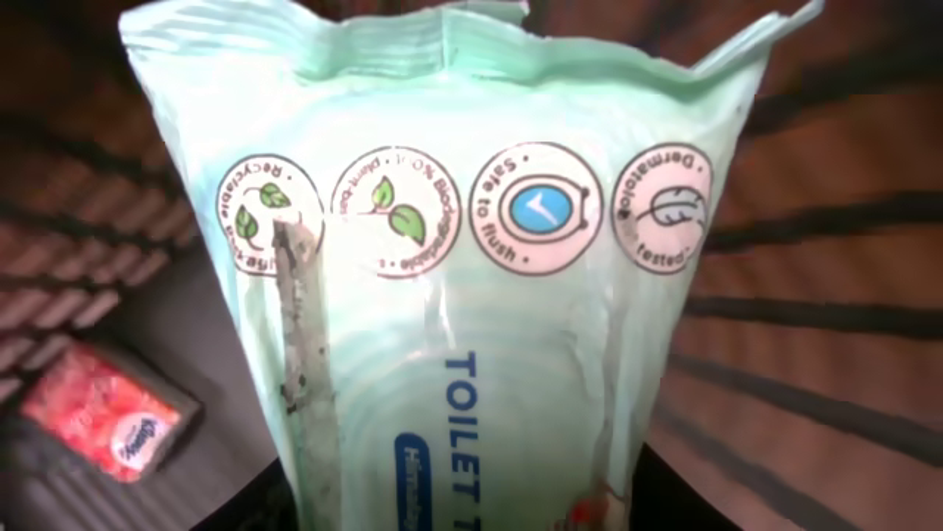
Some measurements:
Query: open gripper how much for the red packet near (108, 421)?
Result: Roughly 7.5 centimeters
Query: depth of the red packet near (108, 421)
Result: Roughly 26.1 centimeters
